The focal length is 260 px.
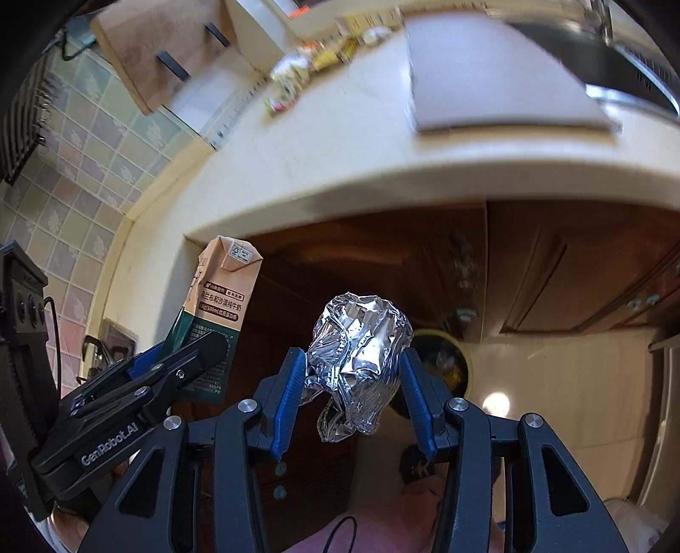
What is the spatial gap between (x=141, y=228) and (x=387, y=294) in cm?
62.4

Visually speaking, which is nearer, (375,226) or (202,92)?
(375,226)

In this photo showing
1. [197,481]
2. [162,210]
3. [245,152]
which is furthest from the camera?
[162,210]

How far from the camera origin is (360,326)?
0.135 m

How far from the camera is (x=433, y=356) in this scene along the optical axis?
2.604 ft

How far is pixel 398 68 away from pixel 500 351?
818 mm

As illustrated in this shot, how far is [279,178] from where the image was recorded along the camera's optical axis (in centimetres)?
22.9

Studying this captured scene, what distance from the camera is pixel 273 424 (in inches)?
2.83

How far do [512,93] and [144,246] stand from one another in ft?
2.067

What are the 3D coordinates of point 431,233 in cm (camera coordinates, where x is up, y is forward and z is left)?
(5.3, 22.6, -7.5)

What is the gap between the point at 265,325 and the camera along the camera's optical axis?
47.1cm

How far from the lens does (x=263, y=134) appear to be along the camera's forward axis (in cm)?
29.5

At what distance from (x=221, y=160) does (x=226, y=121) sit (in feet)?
0.410

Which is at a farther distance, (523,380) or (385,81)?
(523,380)

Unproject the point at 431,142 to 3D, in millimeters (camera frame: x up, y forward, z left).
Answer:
(108, 161, -59)

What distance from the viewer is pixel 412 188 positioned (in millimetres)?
171

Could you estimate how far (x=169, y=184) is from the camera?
0.459 m

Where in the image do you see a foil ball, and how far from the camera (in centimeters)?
(361, 362), 11.9 centimeters

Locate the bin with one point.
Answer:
(446,365)
